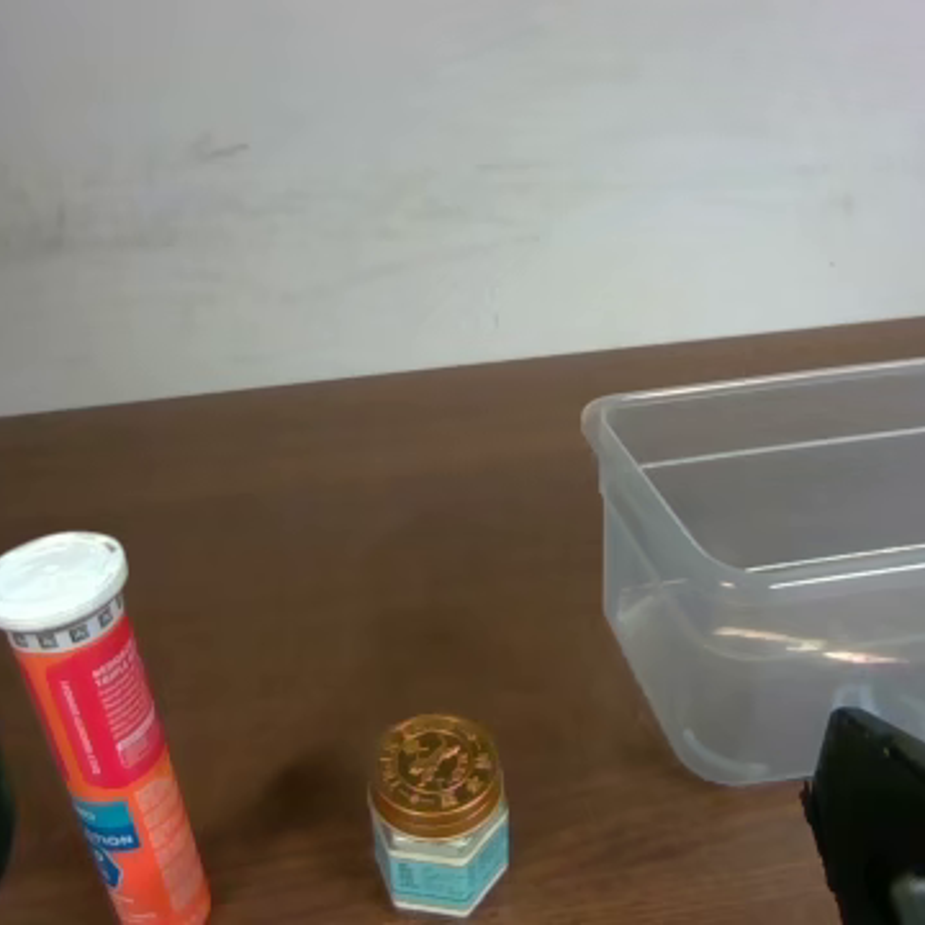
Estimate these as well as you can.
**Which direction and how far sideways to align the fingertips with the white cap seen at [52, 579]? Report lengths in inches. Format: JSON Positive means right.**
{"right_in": -3.4}

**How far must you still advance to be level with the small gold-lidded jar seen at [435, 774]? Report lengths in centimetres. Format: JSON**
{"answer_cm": 10.7}

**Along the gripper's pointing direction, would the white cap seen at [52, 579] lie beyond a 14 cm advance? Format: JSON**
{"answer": false}

